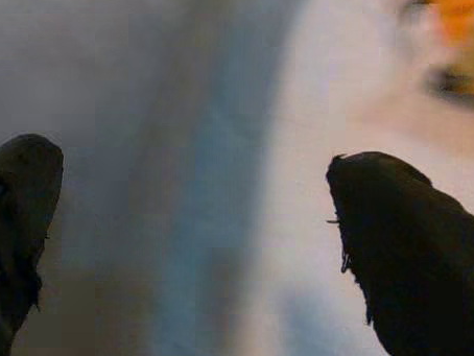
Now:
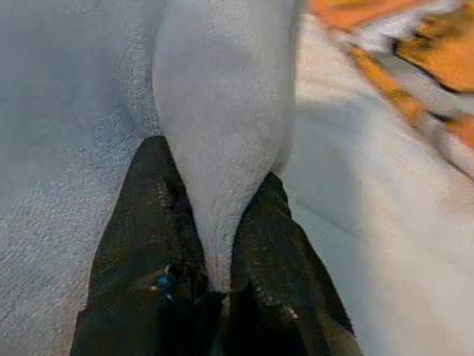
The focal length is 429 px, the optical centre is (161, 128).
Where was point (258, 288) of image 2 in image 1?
on the gripper
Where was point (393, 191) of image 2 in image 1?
[310, 65]
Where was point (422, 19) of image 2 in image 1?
out of view
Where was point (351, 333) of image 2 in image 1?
on the gripper
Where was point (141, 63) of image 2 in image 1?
out of view
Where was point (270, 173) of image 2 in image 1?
on the gripper
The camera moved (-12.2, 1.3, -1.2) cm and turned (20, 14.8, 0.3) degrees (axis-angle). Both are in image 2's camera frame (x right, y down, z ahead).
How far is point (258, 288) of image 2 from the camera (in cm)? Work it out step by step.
In image 1: it moves with the camera, so can't triangulate
Depth ≈ 5.8 cm
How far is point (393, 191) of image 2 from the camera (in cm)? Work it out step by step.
In image 1: (310, 65)
Lens distortion: small
With the camera's turn undone = (310, 65) rotated by (-20, -14.8, -0.3) degrees = (194, 216)
Disparity in x = 194 - 393 = -199 px
Pixels from centre = 194 - 161 = 33 px
Depth = (focal length × move right - pixels from centre × move ahead) / disparity = (429 × (-12.2) - 33 × (-1.2)) / (-199) = (-5233.8 - (-39.6)) / (-199) = -5194.2 / (-199) = 26.1 cm
